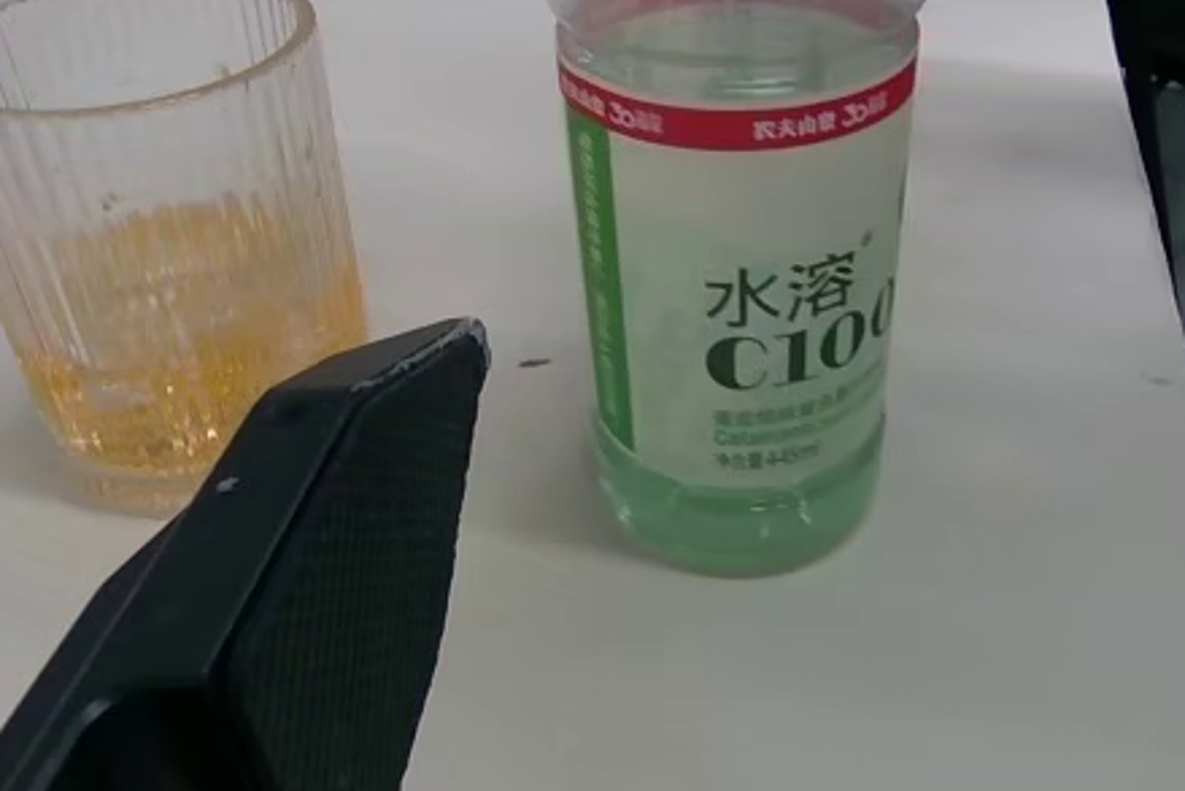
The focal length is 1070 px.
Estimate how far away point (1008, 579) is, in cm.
21.6
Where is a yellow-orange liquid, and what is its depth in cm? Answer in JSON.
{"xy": [201, 306], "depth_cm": 19.5}
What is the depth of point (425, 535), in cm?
8.1
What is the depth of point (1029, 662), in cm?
20.0
